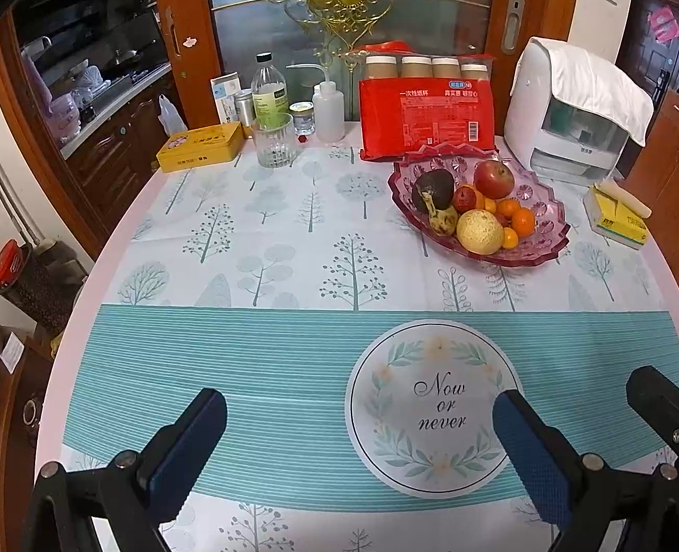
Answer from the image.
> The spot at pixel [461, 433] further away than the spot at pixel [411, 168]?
No
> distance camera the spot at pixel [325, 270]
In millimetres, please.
418mm
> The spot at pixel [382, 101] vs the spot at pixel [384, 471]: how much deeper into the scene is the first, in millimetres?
222mm
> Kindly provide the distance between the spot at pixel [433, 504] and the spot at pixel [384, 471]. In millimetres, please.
61mm
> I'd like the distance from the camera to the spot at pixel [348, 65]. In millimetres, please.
603mm
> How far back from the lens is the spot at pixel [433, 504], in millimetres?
240mm
